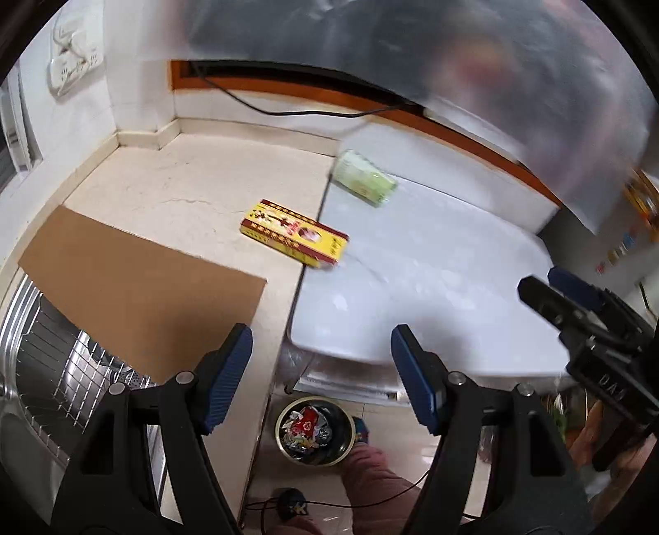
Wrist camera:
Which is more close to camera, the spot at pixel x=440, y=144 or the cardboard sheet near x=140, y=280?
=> The cardboard sheet near x=140, y=280
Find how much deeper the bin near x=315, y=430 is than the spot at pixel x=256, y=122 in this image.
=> Approximately 34.9 centimeters
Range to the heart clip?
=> I don't see a heart clip.
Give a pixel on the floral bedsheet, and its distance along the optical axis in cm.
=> No floral bedsheet in view, so I can't say.
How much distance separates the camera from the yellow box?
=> Approximately 37.1 centimeters
